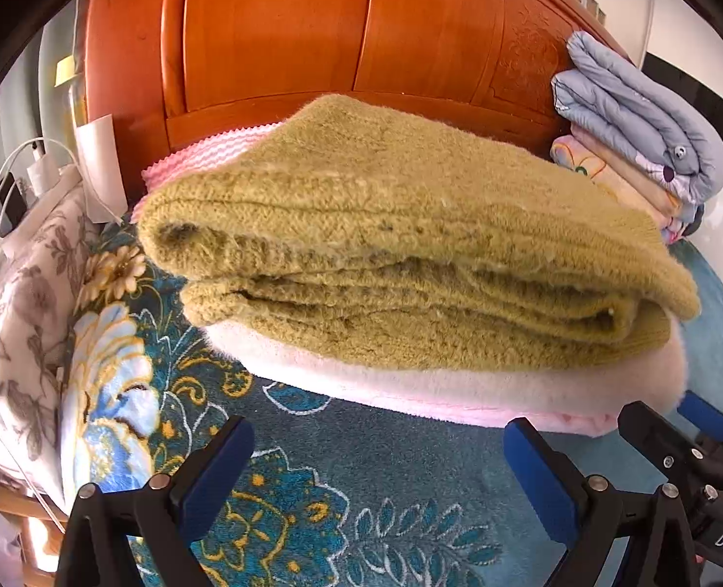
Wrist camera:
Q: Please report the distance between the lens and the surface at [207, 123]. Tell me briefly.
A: The surface at [207, 123] lies at roughly 34.1 cm from the camera.
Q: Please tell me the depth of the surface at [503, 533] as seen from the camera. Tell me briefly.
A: Relative to the camera, the surface at [503, 533] sits at a depth of 17.9 cm.
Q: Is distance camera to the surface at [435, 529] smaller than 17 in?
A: yes
